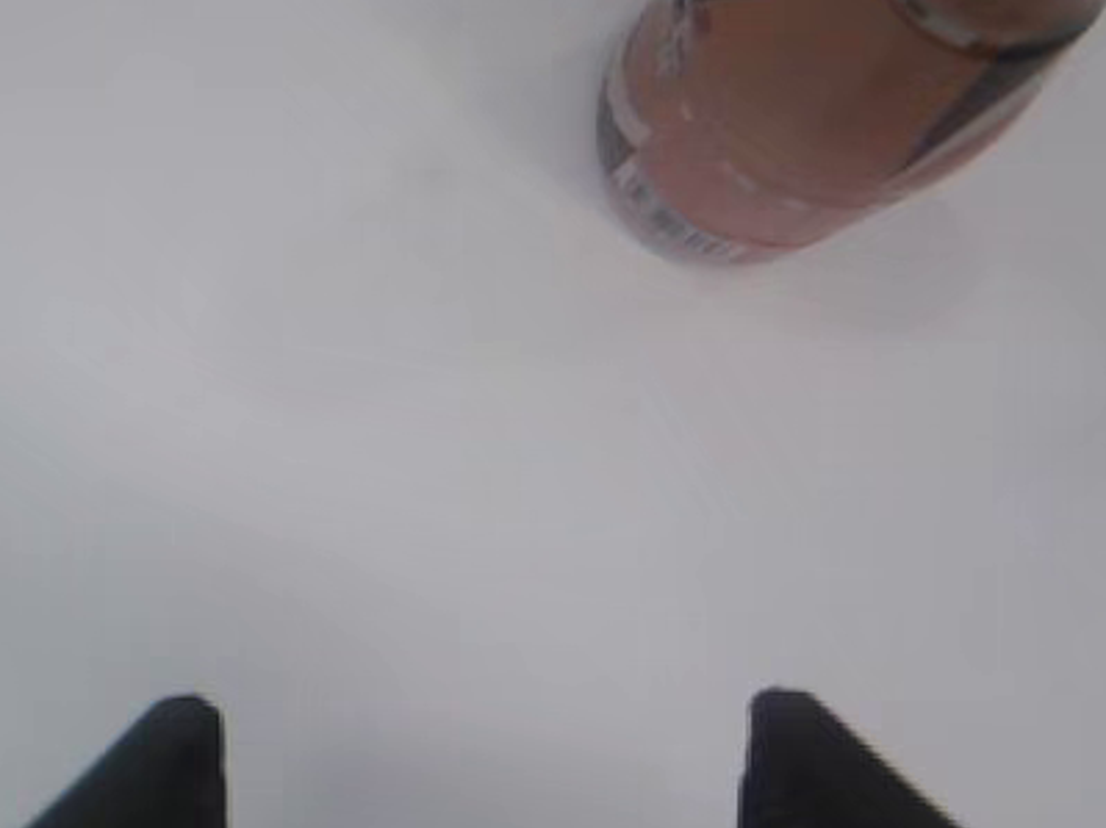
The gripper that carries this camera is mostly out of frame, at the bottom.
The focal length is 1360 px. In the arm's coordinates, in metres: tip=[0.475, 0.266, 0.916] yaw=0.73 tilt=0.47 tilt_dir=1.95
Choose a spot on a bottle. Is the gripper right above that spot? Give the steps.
Bottle: at (877, 9)
Where the gripper would land: (344, 651)
Error right in the image ≈ 0.061 m
Error up in the image ≈ 0.092 m
Image right, in the arm's axes = (cos(yaw), sin(yaw)) = (cos(0.73), sin(0.73)) = (0.745, 0.667)
Image up, in the arm's axes = (-sin(yaw), cos(yaw)) = (-0.667, 0.745)
Move = error right × image right + error up × image up = 0.061 × (0.745, 0.667) + 0.092 × (-0.667, 0.745) = (-0.016, 0.109) m
Goal = tip + move = (0.475, 0.266) + (-0.016, 0.109) = (0.459, 0.375) m
Length of the move = √((-0.016)² + 0.109²) = 0.110 m
Lined up (within 0.02 m)? 0.110 ≥ 0.02, so no
